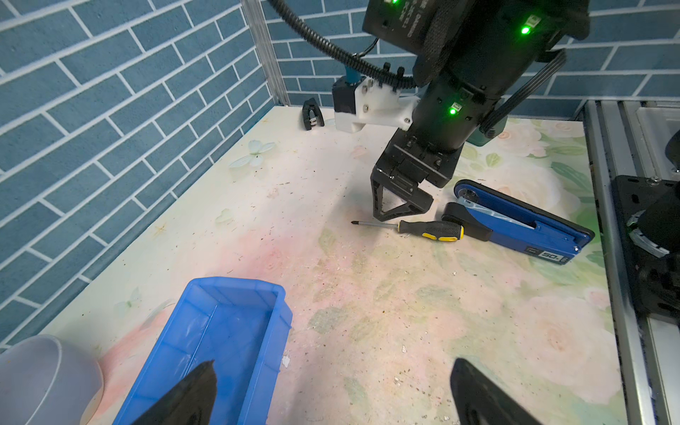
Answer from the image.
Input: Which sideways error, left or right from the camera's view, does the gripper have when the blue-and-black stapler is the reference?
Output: left
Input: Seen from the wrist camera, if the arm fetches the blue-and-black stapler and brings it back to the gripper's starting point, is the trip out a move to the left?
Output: no
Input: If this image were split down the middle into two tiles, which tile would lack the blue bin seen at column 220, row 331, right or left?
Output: right
